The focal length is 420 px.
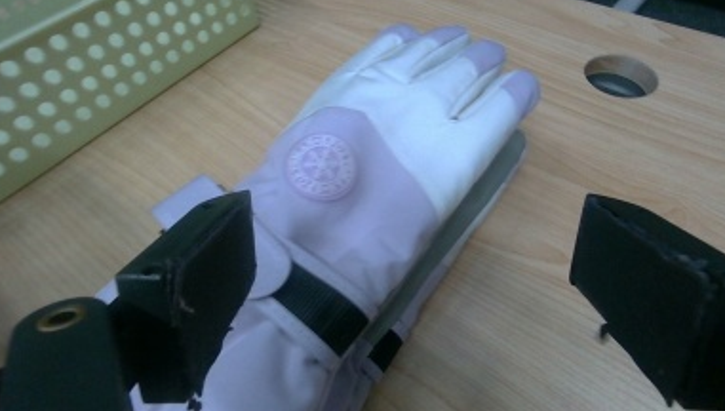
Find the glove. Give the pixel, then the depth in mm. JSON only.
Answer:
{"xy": [370, 170], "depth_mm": 171}

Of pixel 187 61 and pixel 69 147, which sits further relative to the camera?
pixel 187 61

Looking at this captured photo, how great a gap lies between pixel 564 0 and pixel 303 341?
370mm

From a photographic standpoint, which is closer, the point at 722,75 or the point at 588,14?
the point at 722,75

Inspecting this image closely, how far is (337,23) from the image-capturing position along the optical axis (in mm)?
361

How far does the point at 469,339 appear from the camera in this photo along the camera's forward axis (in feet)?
0.65

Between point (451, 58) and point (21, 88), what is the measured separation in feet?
0.82

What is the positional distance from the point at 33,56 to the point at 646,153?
0.37m

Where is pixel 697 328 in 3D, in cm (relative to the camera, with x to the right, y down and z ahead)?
(5.1, 1.9, 6.2)

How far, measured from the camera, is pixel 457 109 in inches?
7.26

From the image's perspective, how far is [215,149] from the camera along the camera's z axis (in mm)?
285

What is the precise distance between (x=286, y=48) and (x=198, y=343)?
31.7cm

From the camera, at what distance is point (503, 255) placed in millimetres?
220

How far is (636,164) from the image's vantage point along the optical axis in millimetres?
247

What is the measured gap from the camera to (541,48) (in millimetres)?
319

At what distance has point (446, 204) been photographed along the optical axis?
167mm

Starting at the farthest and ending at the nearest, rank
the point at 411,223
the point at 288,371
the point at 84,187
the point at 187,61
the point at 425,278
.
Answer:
the point at 187,61 → the point at 84,187 → the point at 425,278 → the point at 411,223 → the point at 288,371

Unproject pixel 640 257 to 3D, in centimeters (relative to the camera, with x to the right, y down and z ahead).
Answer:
(5.0, 0.9, 7.3)
